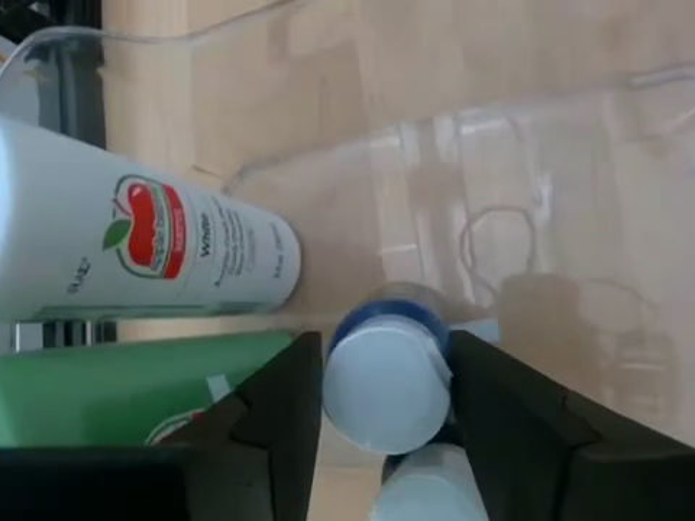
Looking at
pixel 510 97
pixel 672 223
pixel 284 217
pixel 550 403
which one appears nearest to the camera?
pixel 550 403

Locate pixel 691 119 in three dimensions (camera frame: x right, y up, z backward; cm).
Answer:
(11.5, 4.7, -15.8)

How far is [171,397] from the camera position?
121 mm

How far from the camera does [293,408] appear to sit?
73mm

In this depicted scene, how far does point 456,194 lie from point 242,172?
9.9 cm

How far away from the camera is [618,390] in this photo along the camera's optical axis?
0.523 ft

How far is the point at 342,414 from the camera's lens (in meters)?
0.096

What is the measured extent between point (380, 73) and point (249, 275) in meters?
0.102

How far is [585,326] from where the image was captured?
16.4cm

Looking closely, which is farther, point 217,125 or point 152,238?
point 217,125

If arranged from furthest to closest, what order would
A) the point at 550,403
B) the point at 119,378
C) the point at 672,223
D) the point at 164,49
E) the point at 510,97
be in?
the point at 164,49 > the point at 510,97 > the point at 672,223 > the point at 119,378 > the point at 550,403

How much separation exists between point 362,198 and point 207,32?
0.391ft

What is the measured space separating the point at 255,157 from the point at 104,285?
0.116 m

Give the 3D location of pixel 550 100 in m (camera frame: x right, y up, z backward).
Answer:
(0.075, 0.059, -0.173)

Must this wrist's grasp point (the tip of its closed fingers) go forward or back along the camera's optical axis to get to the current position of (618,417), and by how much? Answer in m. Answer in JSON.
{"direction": "back", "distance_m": 0.045}

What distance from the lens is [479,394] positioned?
86 millimetres

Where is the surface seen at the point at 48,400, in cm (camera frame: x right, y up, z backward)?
(-6.2, -2.9, -9.4)

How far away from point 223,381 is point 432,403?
72 mm

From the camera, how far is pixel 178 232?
133 millimetres

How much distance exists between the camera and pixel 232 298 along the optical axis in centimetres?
16.3

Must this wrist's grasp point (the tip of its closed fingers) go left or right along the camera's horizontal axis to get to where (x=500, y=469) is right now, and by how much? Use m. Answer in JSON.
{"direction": "right", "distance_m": 0.018}

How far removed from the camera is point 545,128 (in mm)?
174

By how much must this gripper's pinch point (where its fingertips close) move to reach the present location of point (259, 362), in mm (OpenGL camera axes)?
(-38, -15, -51)

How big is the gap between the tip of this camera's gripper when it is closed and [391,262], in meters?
0.083

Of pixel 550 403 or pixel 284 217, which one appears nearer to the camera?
pixel 550 403

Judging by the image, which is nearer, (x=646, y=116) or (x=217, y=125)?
(x=646, y=116)

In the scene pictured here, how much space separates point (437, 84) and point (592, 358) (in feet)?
0.387
